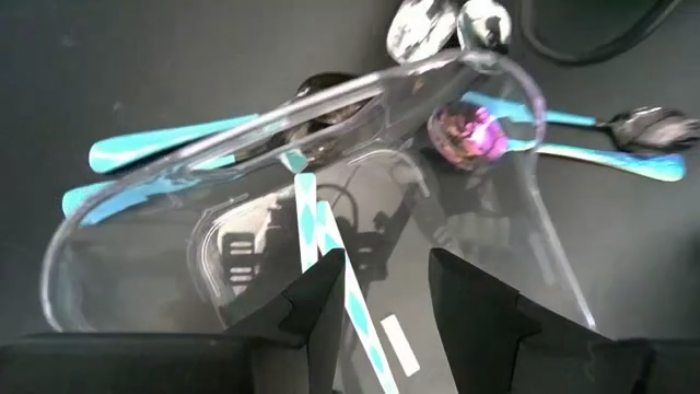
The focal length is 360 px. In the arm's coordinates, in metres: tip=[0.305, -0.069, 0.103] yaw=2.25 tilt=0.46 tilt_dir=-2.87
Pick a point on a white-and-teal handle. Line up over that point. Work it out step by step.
White-and-teal handle: at (323, 234)
Going straight down, the gripper lands at: (336, 244)
Error right in the picture ≈ -0.009 m
Error up in the picture ≈ 0.006 m
Picture right, in the arm's axes = (cos(yaw), sin(yaw)) = (cos(2.25), sin(2.25)) = (-0.628, 0.778)
Picture up, in the arm's axes = (-sin(yaw), cos(yaw)) = (-0.778, -0.628)
Move = error right × picture right + error up × picture up = -0.009 × (-0.628, 0.778) + 0.006 × (-0.778, -0.628) = (0.001, -0.011) m
Target = tip + move = (0.305, -0.069) + (0.001, -0.011) = (0.306, -0.080) m
Length of the move = √(0.001² + (-0.011)²) = 0.011 m
Lined up before moving (within 0.02 m)? 0.011 < 0.02, so yes
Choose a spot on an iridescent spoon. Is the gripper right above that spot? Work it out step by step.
Iridescent spoon: at (465, 130)
Going straight down, the gripper lands at: (336, 244)
Error right in the picture ≈ 0.074 m
Error up in the picture ≈ 0.068 m
Picture right, in the arm's axes = (cos(yaw), sin(yaw)) = (cos(2.25), sin(2.25)) = (-0.628, 0.778)
Picture up, in the arm's axes = (-sin(yaw), cos(yaw)) = (-0.778, -0.628)
Move = error right × picture right + error up × picture up = 0.074 × (-0.628, 0.778) + 0.068 × (-0.778, -0.628) = (-0.099, 0.015) m
Target = tip + move = (0.305, -0.069) + (-0.099, 0.015) = (0.206, -0.054) m
Length of the move = √((-0.099)² + 0.015²) = 0.100 m
Lined up (within 0.02 m)? 0.100 ≥ 0.02, so no
